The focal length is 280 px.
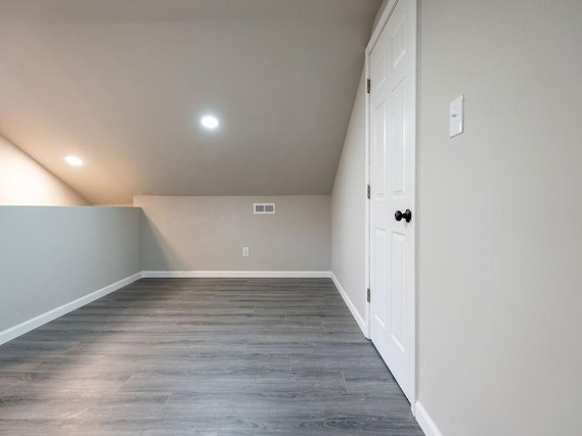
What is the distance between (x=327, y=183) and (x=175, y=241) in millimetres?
2322

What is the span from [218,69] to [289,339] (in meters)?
2.26

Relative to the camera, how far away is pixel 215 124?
9.27ft

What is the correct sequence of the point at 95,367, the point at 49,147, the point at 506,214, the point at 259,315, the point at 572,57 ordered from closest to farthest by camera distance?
1. the point at 572,57
2. the point at 506,214
3. the point at 95,367
4. the point at 259,315
5. the point at 49,147

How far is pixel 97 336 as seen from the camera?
7.01 ft

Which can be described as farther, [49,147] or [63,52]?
[49,147]

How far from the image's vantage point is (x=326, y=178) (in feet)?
12.0

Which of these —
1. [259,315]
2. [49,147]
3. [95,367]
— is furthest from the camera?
[49,147]

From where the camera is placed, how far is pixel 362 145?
88.5 inches

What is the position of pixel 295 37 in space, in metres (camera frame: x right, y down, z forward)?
(0.03, -1.39, 2.14)

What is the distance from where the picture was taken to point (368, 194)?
2.08 meters

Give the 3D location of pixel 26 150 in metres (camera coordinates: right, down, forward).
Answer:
(-3.11, -0.79, 3.21)

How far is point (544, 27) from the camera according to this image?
0.67 meters

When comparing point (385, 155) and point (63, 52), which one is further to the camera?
point (63, 52)

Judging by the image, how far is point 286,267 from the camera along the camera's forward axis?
13.3 feet

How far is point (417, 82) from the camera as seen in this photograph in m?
1.30

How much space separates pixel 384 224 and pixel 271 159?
6.20 ft

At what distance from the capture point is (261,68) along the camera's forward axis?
235 cm

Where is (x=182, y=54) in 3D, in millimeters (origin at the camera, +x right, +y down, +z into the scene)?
(-882, -1328, 2250)

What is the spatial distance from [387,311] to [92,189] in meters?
4.14

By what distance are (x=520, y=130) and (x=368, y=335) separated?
1.73 m

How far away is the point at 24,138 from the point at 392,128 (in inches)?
151

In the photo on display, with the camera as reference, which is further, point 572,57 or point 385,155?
point 385,155
